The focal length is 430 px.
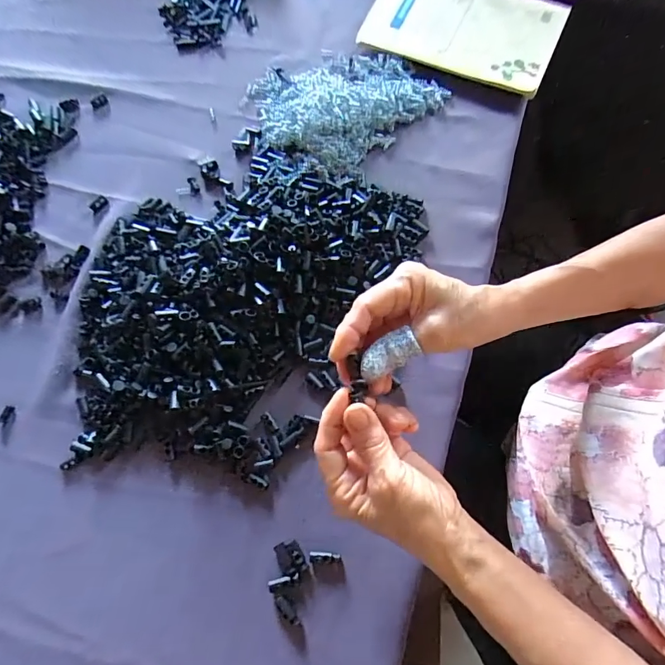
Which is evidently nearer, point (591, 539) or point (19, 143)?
point (591, 539)

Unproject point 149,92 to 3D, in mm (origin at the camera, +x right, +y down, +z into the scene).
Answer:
(-200, -268, 522)

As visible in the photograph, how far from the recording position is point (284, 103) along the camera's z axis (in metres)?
0.48

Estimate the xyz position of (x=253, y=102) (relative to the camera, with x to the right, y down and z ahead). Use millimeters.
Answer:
(-83, -252, 497)

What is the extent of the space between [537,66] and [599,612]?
532 mm

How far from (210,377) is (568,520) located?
1.043 ft

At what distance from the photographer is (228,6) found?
0.54m

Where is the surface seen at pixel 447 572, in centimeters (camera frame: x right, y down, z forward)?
(7.2, 14.8, 25.4)

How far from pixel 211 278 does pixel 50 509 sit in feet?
0.77

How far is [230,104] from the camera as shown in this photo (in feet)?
1.64

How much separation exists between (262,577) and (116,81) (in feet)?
1.80

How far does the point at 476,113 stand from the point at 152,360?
0.41m

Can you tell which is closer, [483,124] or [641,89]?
[483,124]

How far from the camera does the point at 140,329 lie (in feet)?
1.29

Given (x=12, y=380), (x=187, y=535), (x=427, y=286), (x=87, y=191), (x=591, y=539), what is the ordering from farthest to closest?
(x=87, y=191), (x=12, y=380), (x=187, y=535), (x=591, y=539), (x=427, y=286)

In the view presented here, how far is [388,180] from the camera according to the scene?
44.1 cm

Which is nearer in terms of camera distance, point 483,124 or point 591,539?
point 591,539

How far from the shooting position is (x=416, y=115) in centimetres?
46.3

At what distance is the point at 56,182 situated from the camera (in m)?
0.49

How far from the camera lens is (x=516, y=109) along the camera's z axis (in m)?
0.45

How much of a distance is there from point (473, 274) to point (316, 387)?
182 mm

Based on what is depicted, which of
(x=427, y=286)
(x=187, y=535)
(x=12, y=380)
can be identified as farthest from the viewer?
(x=12, y=380)

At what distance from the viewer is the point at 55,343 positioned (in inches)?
16.95
